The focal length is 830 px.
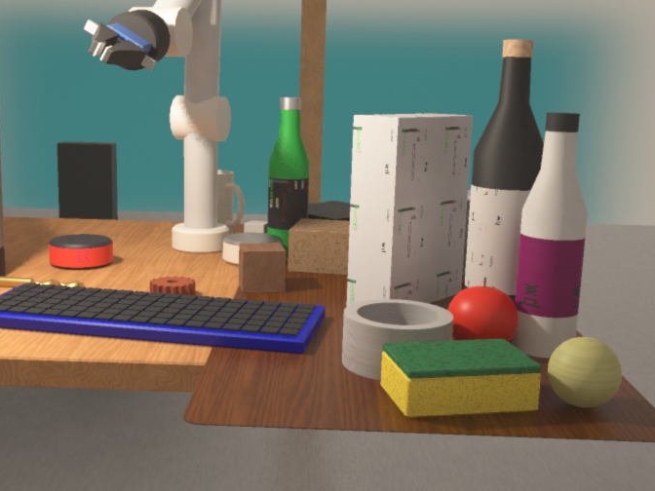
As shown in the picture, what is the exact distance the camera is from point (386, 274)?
0.918 m

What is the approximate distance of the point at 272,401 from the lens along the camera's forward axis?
67.0 centimetres

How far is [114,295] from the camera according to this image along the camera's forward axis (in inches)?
35.80

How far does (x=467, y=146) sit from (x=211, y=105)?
393 mm

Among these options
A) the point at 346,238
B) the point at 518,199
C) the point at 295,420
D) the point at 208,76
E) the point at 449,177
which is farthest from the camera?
the point at 208,76

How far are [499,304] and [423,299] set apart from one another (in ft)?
0.625

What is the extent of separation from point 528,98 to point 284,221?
45.6cm

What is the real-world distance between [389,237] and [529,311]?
178 mm

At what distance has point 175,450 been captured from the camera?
6.453 feet

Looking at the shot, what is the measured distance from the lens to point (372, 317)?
2.619ft

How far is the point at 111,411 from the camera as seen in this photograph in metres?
2.179

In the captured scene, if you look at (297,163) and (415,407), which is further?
(297,163)

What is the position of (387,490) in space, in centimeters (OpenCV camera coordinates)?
(13.0, 53.4, 181.8)

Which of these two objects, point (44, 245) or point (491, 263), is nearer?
point (491, 263)

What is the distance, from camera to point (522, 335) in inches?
32.10

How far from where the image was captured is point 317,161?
279.8 cm

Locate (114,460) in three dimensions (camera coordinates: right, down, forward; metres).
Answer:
(-0.492, 0.496, 1.904)
